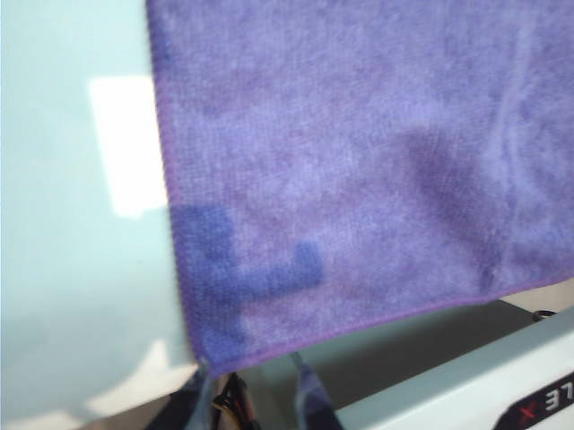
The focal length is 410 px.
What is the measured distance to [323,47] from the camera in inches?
5.85

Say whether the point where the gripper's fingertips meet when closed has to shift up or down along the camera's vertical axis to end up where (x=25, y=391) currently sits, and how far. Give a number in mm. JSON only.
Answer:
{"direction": "down", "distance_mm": 23}

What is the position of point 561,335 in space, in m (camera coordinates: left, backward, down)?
(-0.173, -0.264, 0.077)

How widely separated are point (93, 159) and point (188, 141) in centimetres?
3.0

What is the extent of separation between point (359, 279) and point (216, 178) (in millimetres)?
76

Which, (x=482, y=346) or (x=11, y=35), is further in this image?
(x=482, y=346)

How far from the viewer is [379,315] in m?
0.185

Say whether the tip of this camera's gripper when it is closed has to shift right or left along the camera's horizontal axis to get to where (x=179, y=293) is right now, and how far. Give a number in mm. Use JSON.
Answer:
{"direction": "left", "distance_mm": 34}

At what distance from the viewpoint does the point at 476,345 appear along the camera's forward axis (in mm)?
243

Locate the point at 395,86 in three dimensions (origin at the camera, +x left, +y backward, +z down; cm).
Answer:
(-4.1, -16.3, -5.2)

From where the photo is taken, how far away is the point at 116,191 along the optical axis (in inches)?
5.33

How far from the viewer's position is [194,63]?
0.438ft

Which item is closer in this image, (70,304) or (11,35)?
(11,35)

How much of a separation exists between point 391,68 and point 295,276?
0.091 meters

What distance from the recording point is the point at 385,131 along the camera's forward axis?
16.6cm

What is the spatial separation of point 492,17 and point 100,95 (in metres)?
0.157

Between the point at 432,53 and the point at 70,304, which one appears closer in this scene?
the point at 70,304

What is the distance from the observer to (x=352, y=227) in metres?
0.172

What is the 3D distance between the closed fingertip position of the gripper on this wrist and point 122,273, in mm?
72

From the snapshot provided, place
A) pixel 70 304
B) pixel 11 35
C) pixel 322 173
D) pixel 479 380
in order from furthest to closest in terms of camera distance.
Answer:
pixel 479 380, pixel 322 173, pixel 70 304, pixel 11 35

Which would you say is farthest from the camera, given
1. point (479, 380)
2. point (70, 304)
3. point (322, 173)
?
point (479, 380)

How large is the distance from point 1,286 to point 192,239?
61 millimetres

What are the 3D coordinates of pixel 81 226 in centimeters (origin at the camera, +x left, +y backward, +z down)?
(7.0, -13.4, 0.3)

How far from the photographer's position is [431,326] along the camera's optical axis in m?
0.220

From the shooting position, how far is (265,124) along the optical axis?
148 mm

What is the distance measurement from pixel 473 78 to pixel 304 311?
0.124 metres

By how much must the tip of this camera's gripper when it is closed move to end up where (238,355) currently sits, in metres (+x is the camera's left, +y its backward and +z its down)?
(0.013, -0.067, 0.017)
